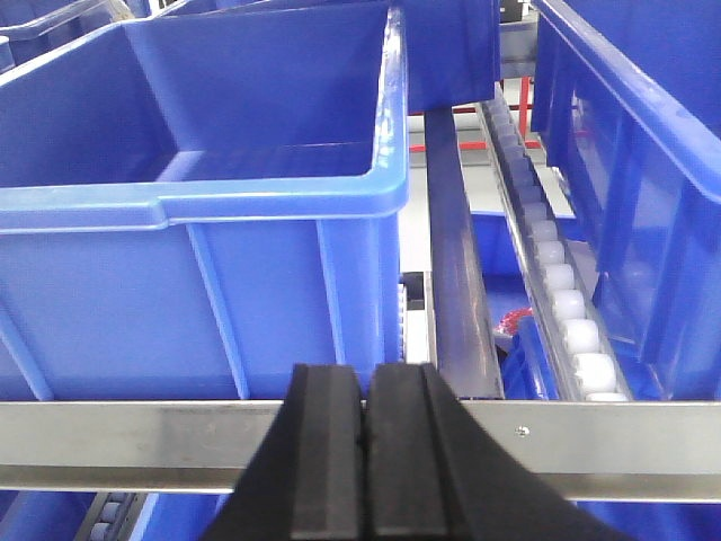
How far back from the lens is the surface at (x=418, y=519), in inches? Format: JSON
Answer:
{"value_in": 2.9}
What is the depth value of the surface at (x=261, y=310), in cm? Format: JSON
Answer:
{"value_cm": 32.4}
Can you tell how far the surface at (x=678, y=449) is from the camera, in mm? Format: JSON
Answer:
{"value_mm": 329}
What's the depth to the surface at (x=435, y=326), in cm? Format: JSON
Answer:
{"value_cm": 40.3}
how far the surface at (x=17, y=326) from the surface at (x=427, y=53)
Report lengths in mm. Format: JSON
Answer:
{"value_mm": 544}
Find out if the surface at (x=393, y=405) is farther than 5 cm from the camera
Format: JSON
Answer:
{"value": true}
